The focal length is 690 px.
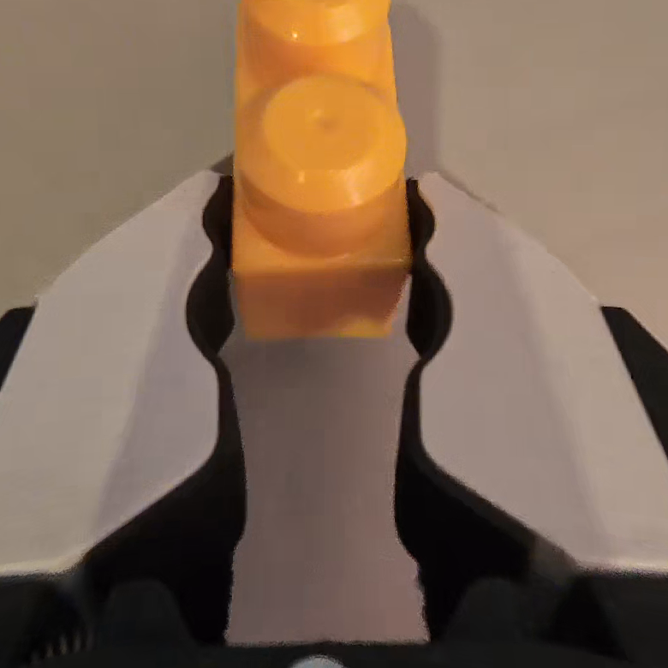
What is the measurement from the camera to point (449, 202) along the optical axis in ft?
0.376

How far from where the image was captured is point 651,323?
0.192 m

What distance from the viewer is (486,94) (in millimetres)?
180

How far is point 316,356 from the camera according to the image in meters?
0.185

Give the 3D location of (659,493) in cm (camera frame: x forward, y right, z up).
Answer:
(7.3, 3.3, -1.5)

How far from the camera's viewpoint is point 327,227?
0.104 meters

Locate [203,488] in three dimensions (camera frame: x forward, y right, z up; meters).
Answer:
(0.074, -0.013, -0.015)

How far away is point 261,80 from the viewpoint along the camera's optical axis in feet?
0.396

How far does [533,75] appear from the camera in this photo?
18.0 cm

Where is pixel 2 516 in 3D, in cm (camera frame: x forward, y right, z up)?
(7.1, -3.2, -1.7)

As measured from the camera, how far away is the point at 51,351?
0.289ft

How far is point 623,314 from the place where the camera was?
0.308 ft
